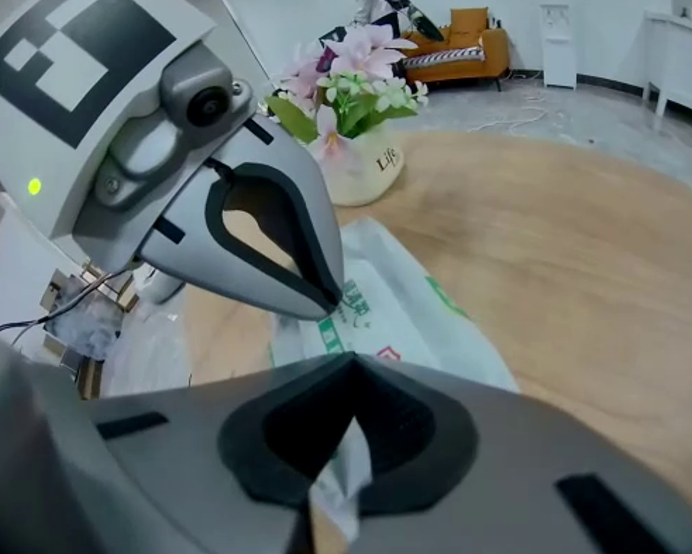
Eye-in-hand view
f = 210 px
(1) Can you see a flower pot?
Solution: yes
